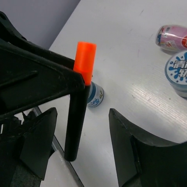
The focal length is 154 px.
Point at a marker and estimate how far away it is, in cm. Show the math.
Location: (78, 116)
Edges: (70, 161), (87, 42)
Size in pixels = √((87 − 70)² + (161 − 42)²) = 120 px
Actual size ≈ 10.1 cm
Depth = focal length × actual size / size in pixels = 154 × 10.1 / 120 = 13.0 cm
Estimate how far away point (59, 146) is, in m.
0.449
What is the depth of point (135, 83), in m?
0.357
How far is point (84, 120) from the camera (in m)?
0.417
